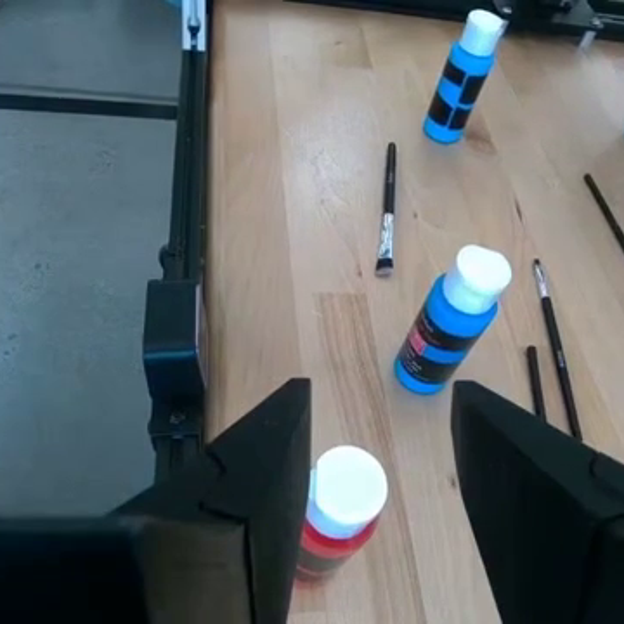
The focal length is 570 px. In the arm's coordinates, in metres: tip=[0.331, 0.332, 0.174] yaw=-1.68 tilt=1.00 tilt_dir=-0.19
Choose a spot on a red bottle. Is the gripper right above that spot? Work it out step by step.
Red bottle: at (347, 494)
Spot straight below the gripper: (327, 536)
Gap right in the image ≈ 0.006 m
Gap up in the image ≈ 0.011 m
Image right, in the arm's axes = (cos(yaw), sin(yaw)) = (cos(-1.68), sin(-1.68)) = (-0.109, -0.994)
Image up, in the arm's axes = (-sin(yaw), cos(yaw)) = (0.994, -0.109)
Move = gap right * image right + gap up * image up = 0.006 * (-0.109, -0.994) + 0.011 * (0.994, -0.109) = (0.010, -0.007) m
New position = tip + move = (0.331, 0.332) + (0.010, -0.007) = (0.341, 0.325) m
Distance to move = sqrt(0.010^2 + (-0.007)^2) = 0.012 m
Lined up (within 0.02 m)? 0.012 < 0.02, so yes
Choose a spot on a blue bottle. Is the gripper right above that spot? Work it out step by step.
Blue bottle: at (455, 318)
Spot straight below the gripper: (327, 536)
Gap right in the image ≈ 0.064 m
Gap up in the image ≈ 0.109 m
Image right, in the arm's axes = (cos(yaw), sin(yaw)) = (cos(-1.68), sin(-1.68)) = (-0.109, -0.994)
Image up, in the arm's axes = (-sin(yaw), cos(yaw)) = (0.994, -0.109)
Move = gap right * image right + gap up * image up = 0.064 * (-0.109, -0.994) + 0.109 * (0.994, -0.109) = (0.101, -0.075) m
New position = tip + move = (0.331, 0.332) + (0.101, -0.075) = (0.432, 0.257) m
Distance to move = sqrt(0.101^2 + (-0.075)^2) = 0.126 m
Lined up (within 0.02 m)? 0.126 >= 0.02, so no
